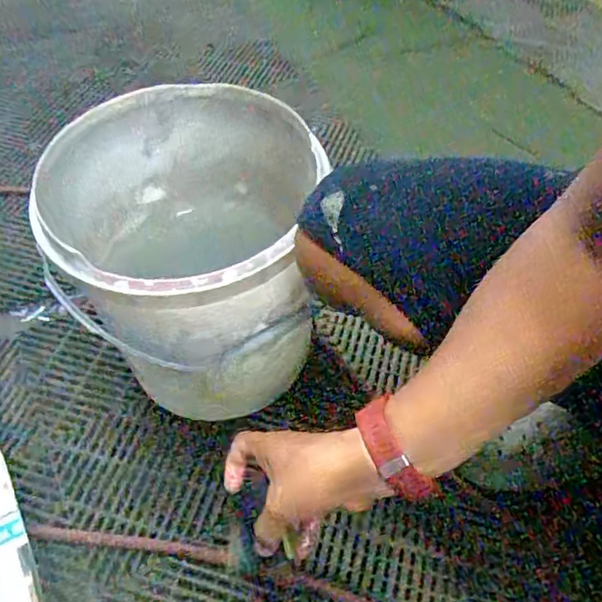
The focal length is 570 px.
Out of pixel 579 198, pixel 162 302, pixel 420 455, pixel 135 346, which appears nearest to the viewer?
pixel 579 198

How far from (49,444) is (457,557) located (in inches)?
20.21

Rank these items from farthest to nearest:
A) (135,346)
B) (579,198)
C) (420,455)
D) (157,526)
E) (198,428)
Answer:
(198,428) → (157,526) → (135,346) → (420,455) → (579,198)

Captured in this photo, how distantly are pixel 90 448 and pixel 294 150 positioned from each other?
0.476m

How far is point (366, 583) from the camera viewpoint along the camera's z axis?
24.93 inches

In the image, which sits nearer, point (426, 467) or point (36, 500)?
point (426, 467)

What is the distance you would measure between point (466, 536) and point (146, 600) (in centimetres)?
36.1

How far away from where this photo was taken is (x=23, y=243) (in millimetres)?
952

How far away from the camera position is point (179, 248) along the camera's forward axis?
844 mm

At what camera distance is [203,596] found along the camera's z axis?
2.031 feet

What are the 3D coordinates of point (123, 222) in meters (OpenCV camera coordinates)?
(-0.241, -0.106, 0.772)

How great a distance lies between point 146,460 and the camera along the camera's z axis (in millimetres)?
723

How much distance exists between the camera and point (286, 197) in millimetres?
842

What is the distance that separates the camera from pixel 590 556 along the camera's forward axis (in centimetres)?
60.0

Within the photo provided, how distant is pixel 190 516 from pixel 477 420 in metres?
0.404

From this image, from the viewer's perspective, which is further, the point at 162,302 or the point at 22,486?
the point at 22,486

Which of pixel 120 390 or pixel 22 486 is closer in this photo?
pixel 22 486

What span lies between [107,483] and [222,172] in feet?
1.392

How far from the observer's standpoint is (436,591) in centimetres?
62.4

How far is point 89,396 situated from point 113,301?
309mm

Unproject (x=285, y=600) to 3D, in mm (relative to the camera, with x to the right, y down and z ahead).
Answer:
(-17, 326, 619)

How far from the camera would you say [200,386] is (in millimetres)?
726

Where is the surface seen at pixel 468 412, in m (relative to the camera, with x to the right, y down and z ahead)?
(0.120, 0.080, 0.408)
